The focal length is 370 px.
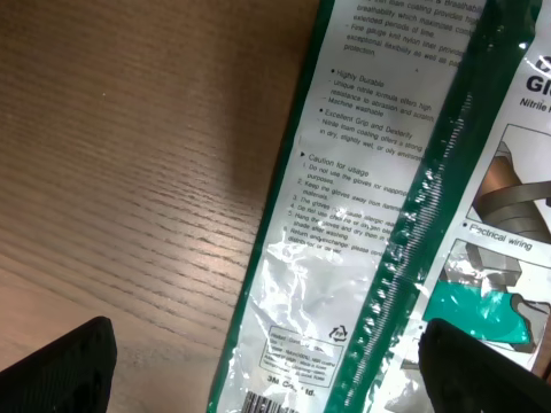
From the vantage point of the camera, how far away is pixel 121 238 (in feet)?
0.569

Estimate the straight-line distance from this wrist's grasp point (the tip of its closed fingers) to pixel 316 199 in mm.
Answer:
71

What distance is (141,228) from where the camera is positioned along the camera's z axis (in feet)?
0.562

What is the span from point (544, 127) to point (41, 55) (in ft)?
0.665

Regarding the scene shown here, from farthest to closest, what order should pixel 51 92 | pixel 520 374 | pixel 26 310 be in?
pixel 26 310 → pixel 51 92 → pixel 520 374

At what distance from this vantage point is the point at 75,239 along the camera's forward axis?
17.5 cm

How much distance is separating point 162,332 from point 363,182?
12.1cm

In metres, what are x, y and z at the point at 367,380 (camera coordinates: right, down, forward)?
(0.042, 0.079, 0.169)

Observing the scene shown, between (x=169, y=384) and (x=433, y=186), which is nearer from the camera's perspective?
(x=433, y=186)

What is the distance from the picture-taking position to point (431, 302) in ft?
0.519

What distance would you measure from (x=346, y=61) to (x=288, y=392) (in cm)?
14.6

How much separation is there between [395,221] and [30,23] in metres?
0.174

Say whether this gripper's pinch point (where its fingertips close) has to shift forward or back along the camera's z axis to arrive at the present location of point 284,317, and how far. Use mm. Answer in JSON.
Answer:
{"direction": "forward", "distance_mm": 71}

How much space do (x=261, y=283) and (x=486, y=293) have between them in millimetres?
93

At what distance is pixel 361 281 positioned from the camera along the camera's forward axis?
0.523 ft

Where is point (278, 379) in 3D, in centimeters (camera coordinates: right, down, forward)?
(0.1, 8.0, 17.2)

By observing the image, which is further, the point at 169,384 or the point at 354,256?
the point at 169,384

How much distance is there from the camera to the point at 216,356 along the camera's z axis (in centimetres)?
18.4

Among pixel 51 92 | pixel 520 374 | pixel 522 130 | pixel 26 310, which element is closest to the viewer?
pixel 520 374

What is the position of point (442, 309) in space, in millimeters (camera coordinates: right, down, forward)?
(70, 43, 158)

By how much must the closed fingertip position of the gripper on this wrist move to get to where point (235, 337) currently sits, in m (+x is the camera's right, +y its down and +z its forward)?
(-0.015, 0.027, 0.077)

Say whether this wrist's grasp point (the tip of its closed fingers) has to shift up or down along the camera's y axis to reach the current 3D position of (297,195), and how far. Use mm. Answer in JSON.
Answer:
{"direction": "up", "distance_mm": 38}

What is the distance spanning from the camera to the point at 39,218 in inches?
6.84

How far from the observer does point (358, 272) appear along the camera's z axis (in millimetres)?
159

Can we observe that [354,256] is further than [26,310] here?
No

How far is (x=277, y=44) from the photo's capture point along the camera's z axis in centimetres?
14.8

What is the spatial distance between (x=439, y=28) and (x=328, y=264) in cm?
9.8
